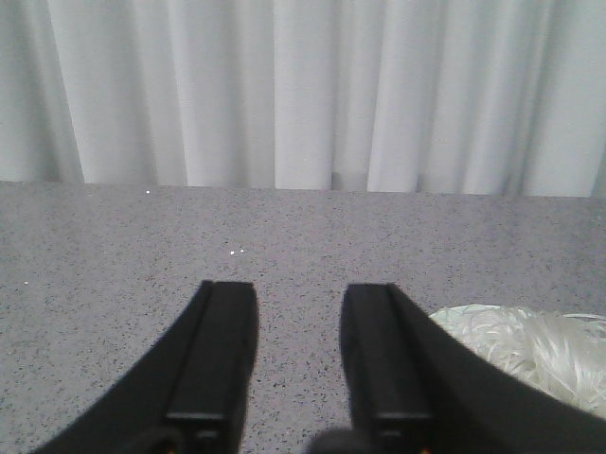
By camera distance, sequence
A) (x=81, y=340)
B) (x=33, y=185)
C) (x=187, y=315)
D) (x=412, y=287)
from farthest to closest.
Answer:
(x=33, y=185) > (x=412, y=287) > (x=81, y=340) > (x=187, y=315)

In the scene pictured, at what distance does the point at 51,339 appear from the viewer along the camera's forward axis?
42.1 cm

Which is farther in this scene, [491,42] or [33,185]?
[33,185]

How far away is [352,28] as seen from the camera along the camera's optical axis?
2.064ft

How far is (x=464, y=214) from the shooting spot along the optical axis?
2.057 ft

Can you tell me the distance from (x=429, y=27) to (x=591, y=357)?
448 mm

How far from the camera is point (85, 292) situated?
480 mm

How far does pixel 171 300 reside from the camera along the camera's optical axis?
18.42 inches

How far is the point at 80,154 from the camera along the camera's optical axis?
27.51 inches

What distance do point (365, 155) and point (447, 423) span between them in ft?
2.123

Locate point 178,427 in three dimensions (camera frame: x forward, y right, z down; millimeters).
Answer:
(70, -19, 33)

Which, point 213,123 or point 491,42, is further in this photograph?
point 213,123

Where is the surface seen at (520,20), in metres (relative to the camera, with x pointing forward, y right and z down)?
(0.575, 0.266, -0.228)

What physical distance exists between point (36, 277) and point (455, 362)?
1.743ft

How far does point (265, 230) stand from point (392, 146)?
224 mm

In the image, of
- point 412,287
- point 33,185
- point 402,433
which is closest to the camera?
point 402,433

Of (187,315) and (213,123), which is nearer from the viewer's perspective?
(187,315)

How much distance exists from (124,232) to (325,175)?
0.297 metres

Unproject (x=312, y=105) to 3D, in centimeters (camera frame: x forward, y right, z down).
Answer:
(65.1, 1.3, -14.1)

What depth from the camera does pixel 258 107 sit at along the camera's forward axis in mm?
682

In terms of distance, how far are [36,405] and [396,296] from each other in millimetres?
361

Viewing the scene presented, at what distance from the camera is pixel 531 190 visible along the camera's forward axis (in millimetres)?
702

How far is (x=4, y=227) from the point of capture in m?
0.607
